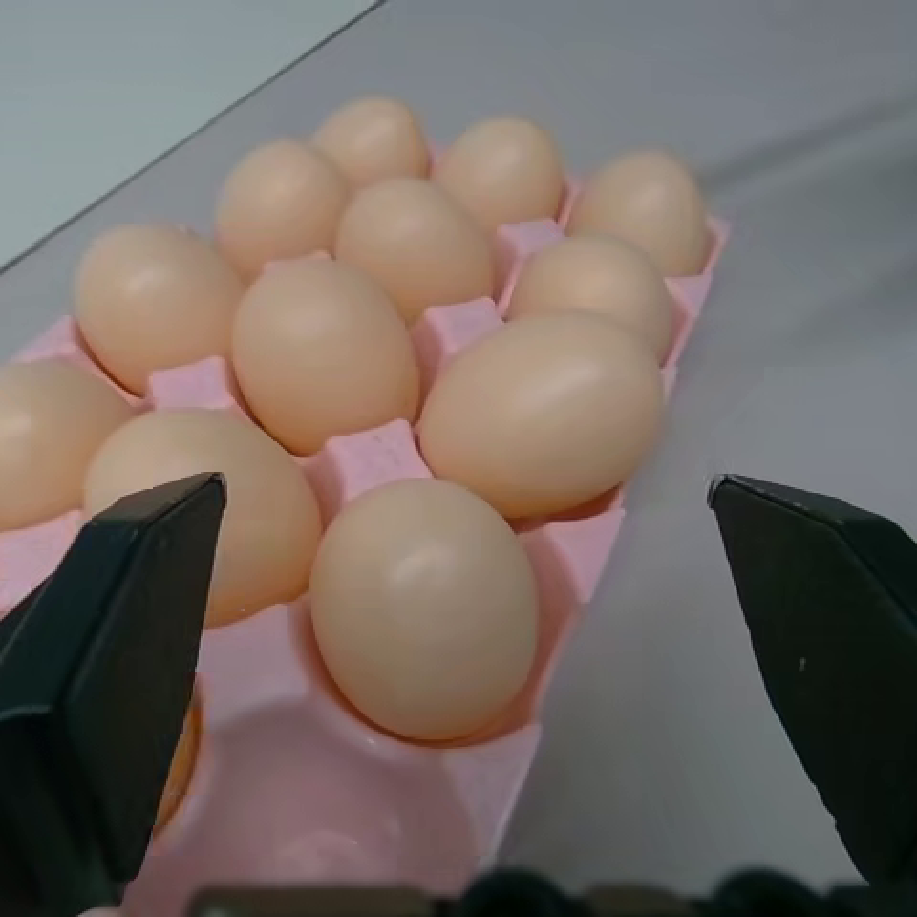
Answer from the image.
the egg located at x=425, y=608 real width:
37 mm.
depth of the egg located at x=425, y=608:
114 mm.
